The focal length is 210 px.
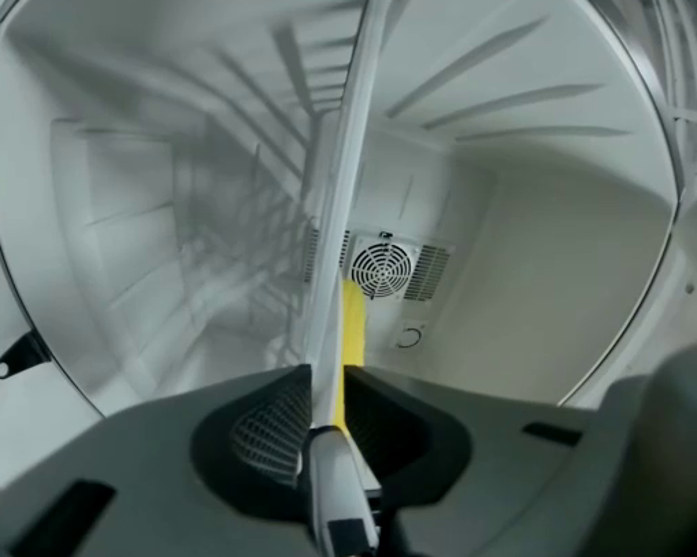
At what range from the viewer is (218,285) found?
262 millimetres

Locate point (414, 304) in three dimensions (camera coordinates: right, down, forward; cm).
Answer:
(10.1, 4.0, 30.9)

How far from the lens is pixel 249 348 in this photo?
0.30m

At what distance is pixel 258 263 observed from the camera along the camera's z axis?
0.25 meters

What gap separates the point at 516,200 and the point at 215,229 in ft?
1.20

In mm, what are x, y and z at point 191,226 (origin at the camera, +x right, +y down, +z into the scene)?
(-188, -61, 203)

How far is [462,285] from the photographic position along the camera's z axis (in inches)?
11.32

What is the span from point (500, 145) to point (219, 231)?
0.32m

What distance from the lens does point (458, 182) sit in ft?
0.74

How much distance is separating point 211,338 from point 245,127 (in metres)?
0.30

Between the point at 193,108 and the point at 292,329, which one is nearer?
the point at 193,108

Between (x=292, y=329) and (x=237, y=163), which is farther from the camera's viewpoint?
(x=292, y=329)

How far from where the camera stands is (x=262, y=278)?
0.866 ft

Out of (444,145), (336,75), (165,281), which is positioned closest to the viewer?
(336,75)

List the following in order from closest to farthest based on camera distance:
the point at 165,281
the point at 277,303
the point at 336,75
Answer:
the point at 336,75 < the point at 165,281 < the point at 277,303

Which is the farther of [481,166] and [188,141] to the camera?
[481,166]

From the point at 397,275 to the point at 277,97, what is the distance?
0.24 meters

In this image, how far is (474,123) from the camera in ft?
0.40

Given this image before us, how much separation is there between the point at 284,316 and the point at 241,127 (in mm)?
254

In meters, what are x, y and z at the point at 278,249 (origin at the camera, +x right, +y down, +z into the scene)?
(-0.087, -0.036, 0.247)

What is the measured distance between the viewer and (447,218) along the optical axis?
0.810 feet

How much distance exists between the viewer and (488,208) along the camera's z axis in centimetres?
24.2

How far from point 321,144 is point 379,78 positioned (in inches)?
4.36
